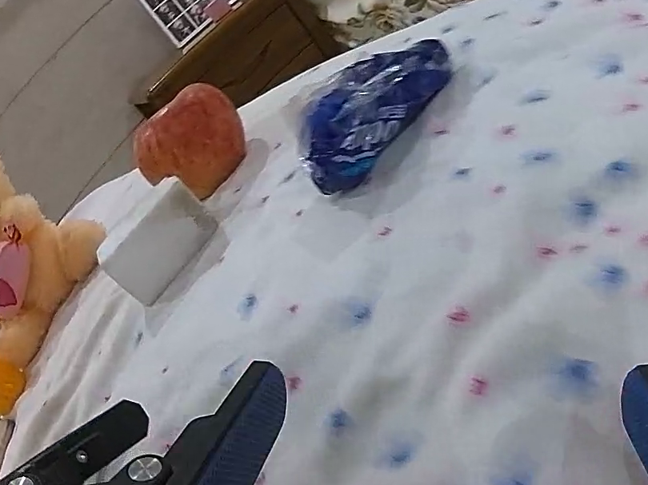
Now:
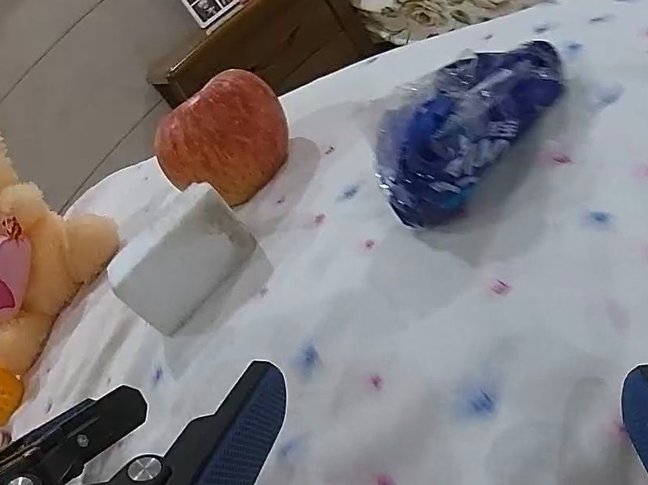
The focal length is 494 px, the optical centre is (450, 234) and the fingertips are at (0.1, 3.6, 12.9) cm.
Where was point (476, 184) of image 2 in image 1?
[374, 157]
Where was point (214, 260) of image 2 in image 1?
[182, 238]
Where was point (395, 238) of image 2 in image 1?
[317, 206]
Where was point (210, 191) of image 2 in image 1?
[177, 182]
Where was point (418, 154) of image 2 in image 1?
[322, 136]
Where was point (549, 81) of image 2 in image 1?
[434, 72]
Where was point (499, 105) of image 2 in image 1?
[387, 93]
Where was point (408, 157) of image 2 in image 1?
[315, 139]
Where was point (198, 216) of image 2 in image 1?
[169, 203]
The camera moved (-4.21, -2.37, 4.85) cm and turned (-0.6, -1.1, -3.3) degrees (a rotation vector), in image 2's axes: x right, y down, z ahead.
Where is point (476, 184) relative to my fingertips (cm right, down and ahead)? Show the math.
Match in image 1: (374, 157)
Lens distortion: small
Without the rotation = (374, 157) rotated by (0.6, 1.1, 3.3) degrees = (388, 148)
Shift in x = 388 − 476 = -88 px
Pixels from centre = 388 − 450 = -62 px
Depth = (focal length × move right − pixels from centre × move ahead) / shift = (494 × (-4.21) − (-62) × 4.85) / (-88) = (-2079.74 − (-300.7)) / (-88) = -1779.04 / (-88) = 20.2 cm
Right of the camera = (x − centre x) × depth / focal length = (476 − 450) × 20.2 / 494 = 1.1 cm
Down from the camera = (y − centre y) × depth / focal length = (184 − 234) × 20.2 / 494 = -2.0 cm
From the fingertips = (right, down, depth) − fingertips = (1.1, -2.0, 20.2) − (0.1, 3.6, 12.9) = (1.0, -5.6, 7.3) cm
Between the fingers? no
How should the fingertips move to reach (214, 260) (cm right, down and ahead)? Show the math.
Match in image 1: (182, 238)
Lens distortion: too large to triangulate
Estimated depth ≈ 24.6 cm
Right of the camera ≈ -12.8 cm
Down from the camera ≈ 1.4 cm
From the fingertips = (right, down, depth) − fingertips = (-12.8, 1.4, 24.6) − (0.1, 3.6, 12.9) = (-12.9, -2.2, 11.7) cm
Between the fingers? no
